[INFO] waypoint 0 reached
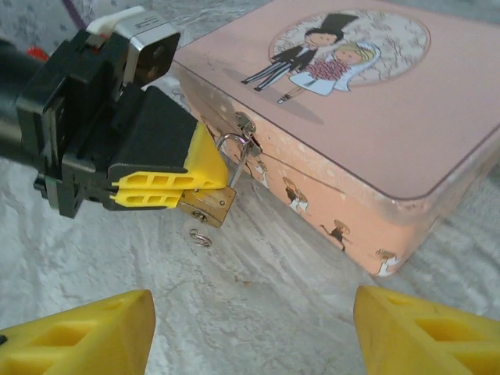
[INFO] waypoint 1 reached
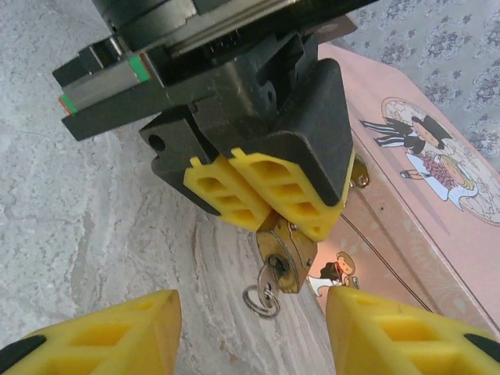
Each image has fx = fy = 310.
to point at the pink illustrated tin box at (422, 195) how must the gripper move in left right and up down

8.9 cm to the right and 0.0 cm up in the gripper's frame.

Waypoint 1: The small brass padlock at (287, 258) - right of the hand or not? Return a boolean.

True

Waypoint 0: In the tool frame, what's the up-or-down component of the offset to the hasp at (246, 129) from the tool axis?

Roughly 1.7 cm up.

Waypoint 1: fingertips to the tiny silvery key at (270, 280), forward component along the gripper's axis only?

2.3 cm from the fingertips.

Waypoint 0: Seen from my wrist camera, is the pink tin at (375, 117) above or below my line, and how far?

Shift 3.3 cm up to line up.

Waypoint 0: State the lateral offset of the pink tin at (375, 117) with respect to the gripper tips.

I'd say 7.2 cm to the right.

